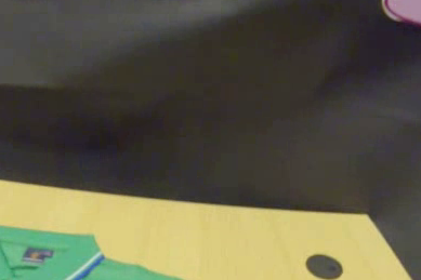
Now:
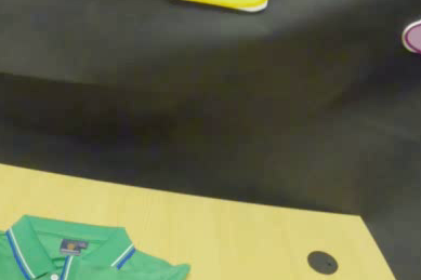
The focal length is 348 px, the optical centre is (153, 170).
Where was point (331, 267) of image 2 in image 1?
[335, 271]
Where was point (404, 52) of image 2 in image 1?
[387, 21]
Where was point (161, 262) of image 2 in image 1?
[141, 270]
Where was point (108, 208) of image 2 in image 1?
[82, 216]
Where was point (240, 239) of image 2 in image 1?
[228, 244]
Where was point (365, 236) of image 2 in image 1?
[374, 235]
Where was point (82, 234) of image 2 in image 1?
[48, 242]
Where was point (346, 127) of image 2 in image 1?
[338, 112]
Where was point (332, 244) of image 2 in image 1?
[335, 246]
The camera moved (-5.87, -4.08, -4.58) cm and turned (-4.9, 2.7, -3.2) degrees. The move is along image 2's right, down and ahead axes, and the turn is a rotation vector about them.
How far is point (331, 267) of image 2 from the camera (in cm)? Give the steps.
Same point in image 1: (335, 271)
Lens distortion: too large to triangulate
Depth by eye ~ 46.4 cm
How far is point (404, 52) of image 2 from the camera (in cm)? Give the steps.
Same point in image 1: (387, 21)
Lens distortion: too large to triangulate
Depth by eye ~ 39.4 cm
